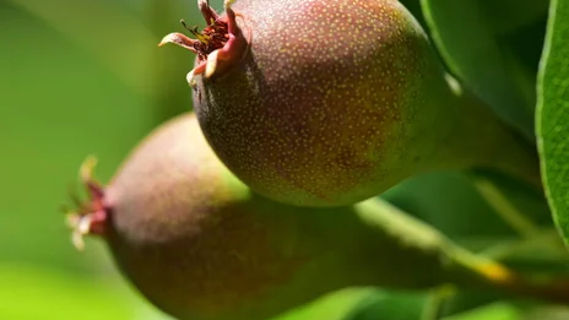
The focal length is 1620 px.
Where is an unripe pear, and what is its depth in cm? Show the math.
Location: (248, 238)
Opposite edges: (71, 212), (502, 275)
Apparent span = √((502 − 71)² + (275 − 212)²) = 436 px
True span ≈ 4.8 cm
Depth = focal length × true span / apparent span = 1620 × 4.8 / 436 = 17.8 cm
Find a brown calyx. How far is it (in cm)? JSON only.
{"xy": [212, 38], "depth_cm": 15.5}
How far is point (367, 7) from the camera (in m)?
0.157
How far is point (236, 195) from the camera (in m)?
0.173
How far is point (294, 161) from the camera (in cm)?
15.3
